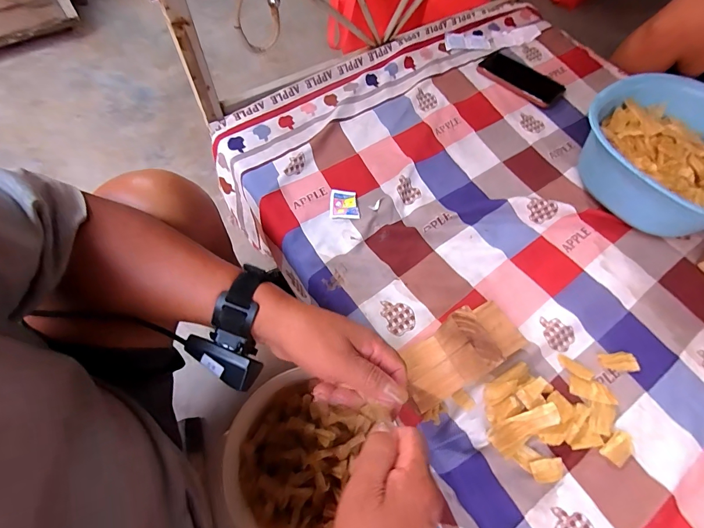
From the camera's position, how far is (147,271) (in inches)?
12.36

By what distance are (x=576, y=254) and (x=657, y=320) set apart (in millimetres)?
128

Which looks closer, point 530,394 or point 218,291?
point 218,291

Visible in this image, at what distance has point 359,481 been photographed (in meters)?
0.252

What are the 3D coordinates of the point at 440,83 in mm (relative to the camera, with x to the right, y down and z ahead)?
(168, -345, 685)

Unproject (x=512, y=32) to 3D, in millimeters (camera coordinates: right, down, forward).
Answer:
(339, -491, 759)

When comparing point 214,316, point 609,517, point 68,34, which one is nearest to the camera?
point 214,316

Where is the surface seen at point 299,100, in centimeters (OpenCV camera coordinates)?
(-9.4, -29.5, 64.6)

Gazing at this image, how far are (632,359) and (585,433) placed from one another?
0.389ft

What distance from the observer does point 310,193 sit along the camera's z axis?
55.8cm

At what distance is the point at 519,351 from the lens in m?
0.450

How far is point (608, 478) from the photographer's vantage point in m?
0.394

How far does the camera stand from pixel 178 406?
73.1 centimetres

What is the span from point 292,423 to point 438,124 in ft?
1.853

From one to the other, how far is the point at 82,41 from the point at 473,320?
1.417 metres

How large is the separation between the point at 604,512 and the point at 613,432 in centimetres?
8.4

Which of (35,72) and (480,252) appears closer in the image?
(480,252)

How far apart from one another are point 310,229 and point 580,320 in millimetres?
389

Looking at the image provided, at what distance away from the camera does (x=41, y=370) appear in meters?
0.252

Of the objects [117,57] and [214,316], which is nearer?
[214,316]

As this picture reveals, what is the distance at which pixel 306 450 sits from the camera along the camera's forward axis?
55.4 centimetres

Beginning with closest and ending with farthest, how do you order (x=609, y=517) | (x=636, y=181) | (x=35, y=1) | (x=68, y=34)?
1. (x=609, y=517)
2. (x=636, y=181)
3. (x=35, y=1)
4. (x=68, y=34)

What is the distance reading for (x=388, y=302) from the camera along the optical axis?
0.481 metres
